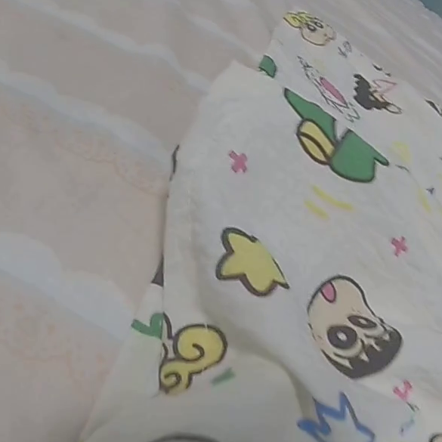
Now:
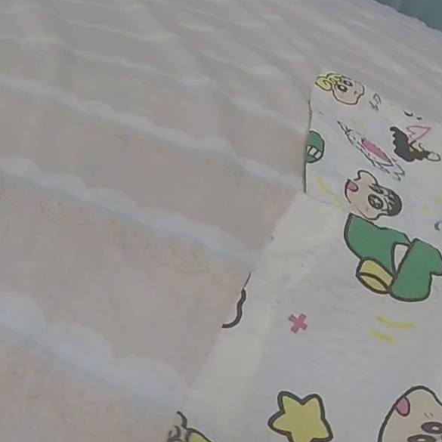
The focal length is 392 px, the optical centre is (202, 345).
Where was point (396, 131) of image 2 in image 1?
[359, 79]
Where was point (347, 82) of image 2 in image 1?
[318, 24]
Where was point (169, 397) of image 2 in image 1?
[40, 278]
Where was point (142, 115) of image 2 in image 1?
[87, 15]
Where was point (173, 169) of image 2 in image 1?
[104, 65]
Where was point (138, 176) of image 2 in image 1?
[65, 67]
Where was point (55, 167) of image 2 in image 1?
out of view
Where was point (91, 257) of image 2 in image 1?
out of view
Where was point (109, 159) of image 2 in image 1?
[39, 49]
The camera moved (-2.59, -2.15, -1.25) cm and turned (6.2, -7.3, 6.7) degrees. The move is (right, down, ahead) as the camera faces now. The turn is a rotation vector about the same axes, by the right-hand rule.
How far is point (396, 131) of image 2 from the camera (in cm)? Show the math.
Match in image 1: (359, 79)
Lens distortion: too large to triangulate
Depth ~ 28.5 cm
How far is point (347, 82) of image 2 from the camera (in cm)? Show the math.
Match in image 1: (318, 24)
Lens distortion: too large to triangulate
Depth ~ 30.4 cm
